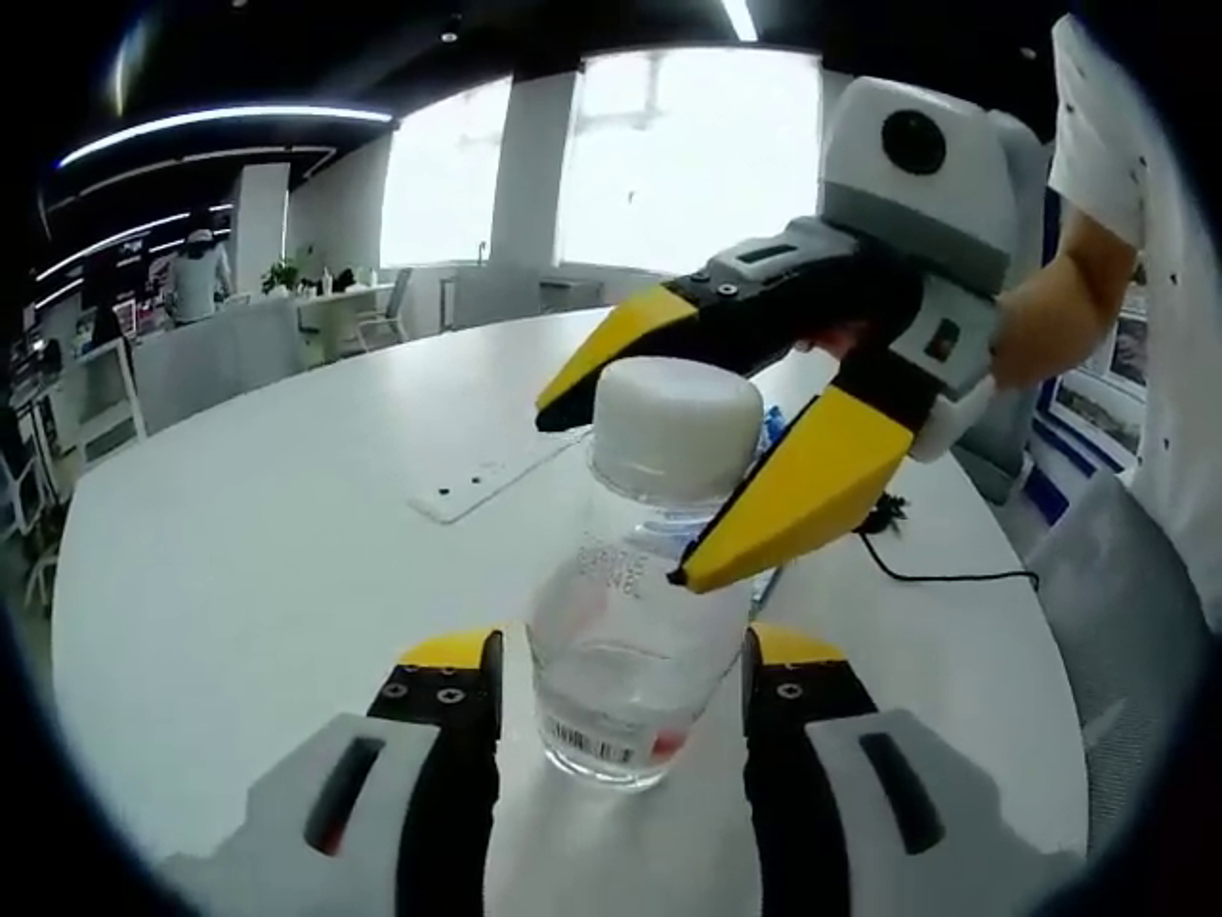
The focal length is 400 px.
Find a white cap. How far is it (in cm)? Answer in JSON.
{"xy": [673, 430], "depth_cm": 6.5}
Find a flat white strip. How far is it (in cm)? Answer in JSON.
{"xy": [487, 478], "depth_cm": 36.2}
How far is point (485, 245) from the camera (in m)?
2.907
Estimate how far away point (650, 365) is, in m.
0.077
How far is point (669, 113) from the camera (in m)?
1.978
